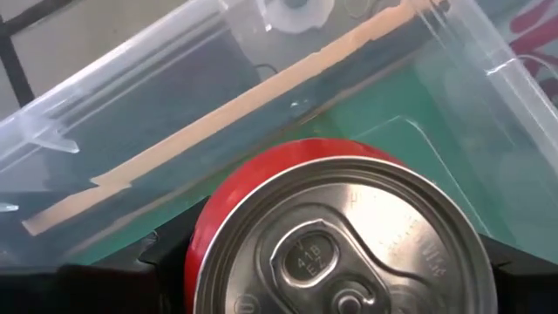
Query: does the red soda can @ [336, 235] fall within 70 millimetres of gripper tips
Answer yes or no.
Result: yes
